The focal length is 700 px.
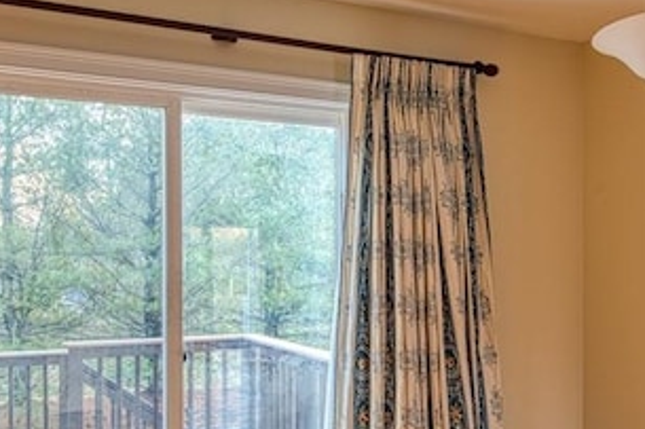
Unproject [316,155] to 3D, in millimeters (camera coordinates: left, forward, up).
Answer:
(24, 3116, 253)

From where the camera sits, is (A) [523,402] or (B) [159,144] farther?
(A) [523,402]

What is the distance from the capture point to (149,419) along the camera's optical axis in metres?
2.75

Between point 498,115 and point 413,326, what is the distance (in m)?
1.18

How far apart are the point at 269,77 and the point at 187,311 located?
1012mm

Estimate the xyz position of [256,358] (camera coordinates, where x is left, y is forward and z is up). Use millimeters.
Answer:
(274, 2938, -610)

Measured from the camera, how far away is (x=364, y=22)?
3.15m

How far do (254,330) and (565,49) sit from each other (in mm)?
2122

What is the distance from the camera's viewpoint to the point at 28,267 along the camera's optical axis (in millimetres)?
2633

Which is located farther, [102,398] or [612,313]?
[612,313]

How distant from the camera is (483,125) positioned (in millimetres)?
3359

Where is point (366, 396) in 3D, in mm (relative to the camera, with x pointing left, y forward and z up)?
(-183, 2818, -746)

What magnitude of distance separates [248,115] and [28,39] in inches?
33.7

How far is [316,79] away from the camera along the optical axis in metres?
3.03

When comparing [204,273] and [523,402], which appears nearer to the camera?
[204,273]

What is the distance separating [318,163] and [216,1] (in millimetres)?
774

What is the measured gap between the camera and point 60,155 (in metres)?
2.70

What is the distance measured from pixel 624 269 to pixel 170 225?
2129 mm

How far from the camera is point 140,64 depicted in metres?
2.74

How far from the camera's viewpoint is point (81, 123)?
8.98ft

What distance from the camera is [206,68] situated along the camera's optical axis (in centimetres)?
284
